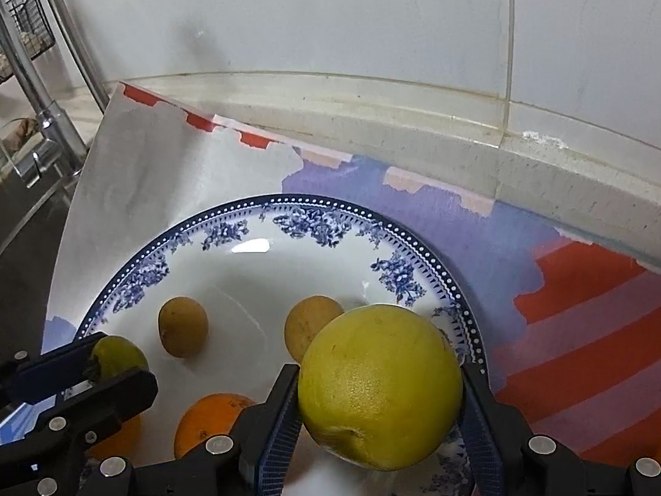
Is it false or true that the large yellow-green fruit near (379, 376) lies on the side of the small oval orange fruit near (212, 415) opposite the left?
True.
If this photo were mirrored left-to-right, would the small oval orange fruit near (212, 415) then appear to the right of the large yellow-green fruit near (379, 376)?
Yes.
